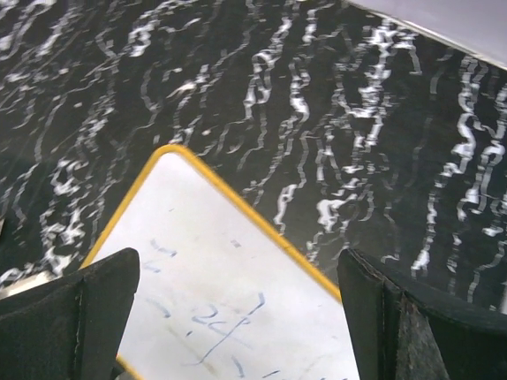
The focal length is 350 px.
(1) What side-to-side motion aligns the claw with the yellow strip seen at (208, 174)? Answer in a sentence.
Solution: Compared with the fingertips, the yellow strip seen at (208, 174) sits off to the side by 0.027m left.
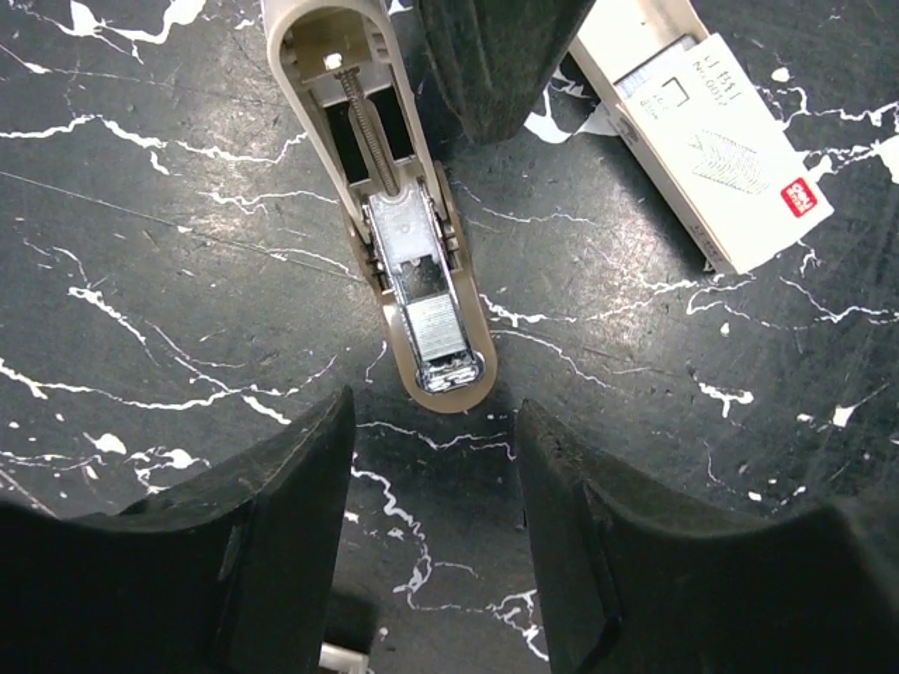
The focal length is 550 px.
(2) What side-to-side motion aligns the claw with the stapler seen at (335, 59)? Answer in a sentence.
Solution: Compared with the fingertips, the stapler seen at (335, 59) sits off to the side by 0.016m left.
